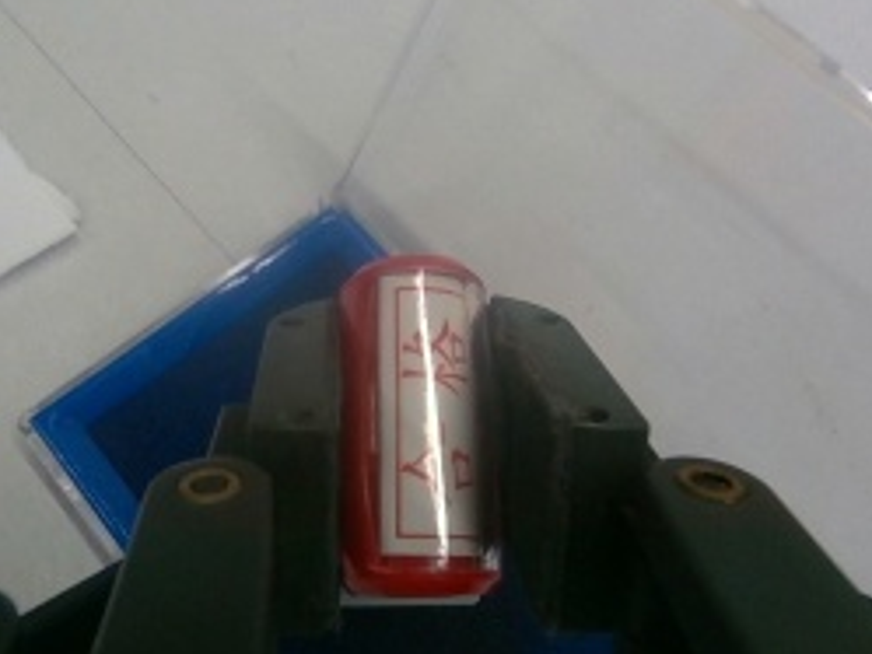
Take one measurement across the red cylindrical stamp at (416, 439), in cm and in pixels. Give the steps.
Real span ≈ 4.1 cm
Endpoints: (411, 256), (422, 595)
Span in pixels = √((422 − 411)² + (595 − 256)²) = 339 px
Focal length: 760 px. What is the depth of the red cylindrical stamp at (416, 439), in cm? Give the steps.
Depth = focal length × real span / span in pixels = 760 × 4.1 / 339 = 9.2 cm
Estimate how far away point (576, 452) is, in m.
0.07
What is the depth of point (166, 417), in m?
0.16
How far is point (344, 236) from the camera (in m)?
0.17
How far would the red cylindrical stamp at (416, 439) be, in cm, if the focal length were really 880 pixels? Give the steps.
Depth = focal length × real span / span in pixels = 880 × 4.1 / 339 = 10.6 cm
